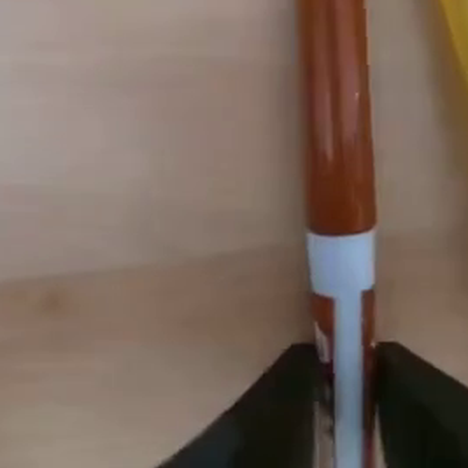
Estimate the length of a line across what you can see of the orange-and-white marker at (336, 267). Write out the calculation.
Physical span ≈ 1.1 cm
Endpoints: (310, 268), (375, 266)
Span in pixels = √((375 - 310)² + (268 - 266)²) = 65 px
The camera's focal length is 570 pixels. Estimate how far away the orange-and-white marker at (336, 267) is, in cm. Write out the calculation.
Depth = focal length × physical span / span in pixels = 570 × 1.1 / 65 = 9.6 cm
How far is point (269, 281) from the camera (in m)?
0.104
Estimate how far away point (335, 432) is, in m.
0.103
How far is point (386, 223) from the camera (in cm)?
9.9
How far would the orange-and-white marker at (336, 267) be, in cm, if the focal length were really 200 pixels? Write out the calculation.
Depth = focal length × physical span / span in pixels = 200 × 1.1 / 65 = 3.4 cm
